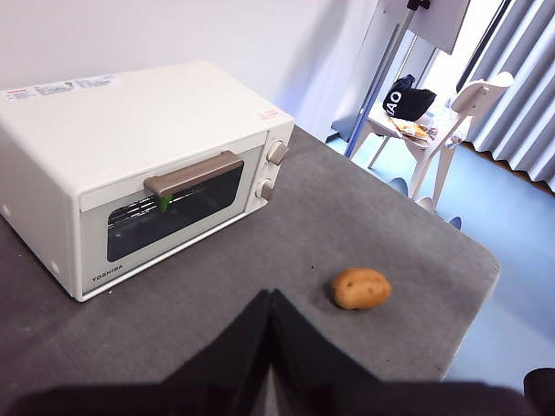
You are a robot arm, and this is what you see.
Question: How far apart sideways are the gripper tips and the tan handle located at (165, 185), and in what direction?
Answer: 115 millimeters to the left

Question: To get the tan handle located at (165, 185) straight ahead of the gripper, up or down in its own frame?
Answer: down

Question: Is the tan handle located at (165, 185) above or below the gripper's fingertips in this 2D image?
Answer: above

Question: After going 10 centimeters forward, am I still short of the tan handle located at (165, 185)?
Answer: yes

